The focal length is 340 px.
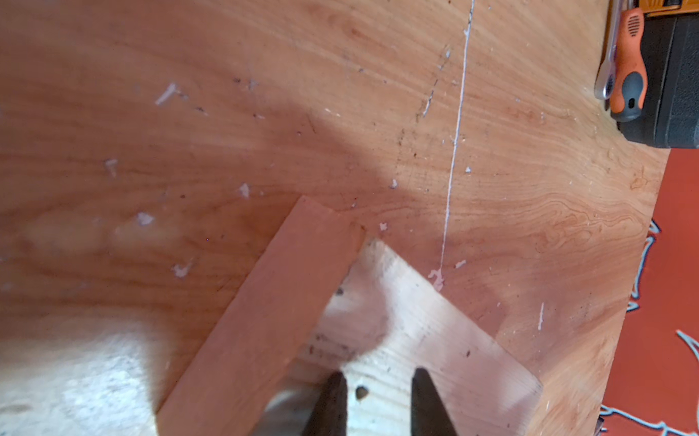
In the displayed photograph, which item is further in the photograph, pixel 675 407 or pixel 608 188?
pixel 675 407

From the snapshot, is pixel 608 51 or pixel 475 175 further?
pixel 608 51

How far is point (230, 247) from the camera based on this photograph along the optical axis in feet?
0.362

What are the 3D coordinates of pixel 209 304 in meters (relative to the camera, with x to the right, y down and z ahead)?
(-0.043, 0.025, 0.111)

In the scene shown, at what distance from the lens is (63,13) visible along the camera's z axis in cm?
7.5

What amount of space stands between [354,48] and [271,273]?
0.252 ft

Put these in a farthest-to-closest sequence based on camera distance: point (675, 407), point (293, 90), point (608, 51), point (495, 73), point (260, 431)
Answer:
point (675, 407)
point (608, 51)
point (495, 73)
point (293, 90)
point (260, 431)

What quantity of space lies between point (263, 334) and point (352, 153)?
66mm

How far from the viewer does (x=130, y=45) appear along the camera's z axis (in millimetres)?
82

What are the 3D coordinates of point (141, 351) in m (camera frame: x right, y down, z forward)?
(-0.058, 0.035, 0.103)

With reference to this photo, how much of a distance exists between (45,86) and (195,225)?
0.143ft

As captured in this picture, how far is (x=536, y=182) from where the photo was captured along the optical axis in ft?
0.757

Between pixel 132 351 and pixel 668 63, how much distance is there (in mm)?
399

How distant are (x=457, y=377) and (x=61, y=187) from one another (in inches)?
5.39

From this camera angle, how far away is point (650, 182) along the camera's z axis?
44.8 centimetres

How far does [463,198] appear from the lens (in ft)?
0.591

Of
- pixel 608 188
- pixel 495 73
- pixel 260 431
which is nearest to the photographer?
pixel 260 431

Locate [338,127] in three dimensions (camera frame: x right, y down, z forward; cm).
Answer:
(-0.3, -3.1, 12.2)

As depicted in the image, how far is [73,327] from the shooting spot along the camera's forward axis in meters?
0.092

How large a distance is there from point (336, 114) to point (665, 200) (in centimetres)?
72.1

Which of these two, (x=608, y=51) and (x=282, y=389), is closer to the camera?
(x=282, y=389)

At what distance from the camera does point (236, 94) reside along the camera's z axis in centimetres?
9.9

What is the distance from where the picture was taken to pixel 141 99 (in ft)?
0.284
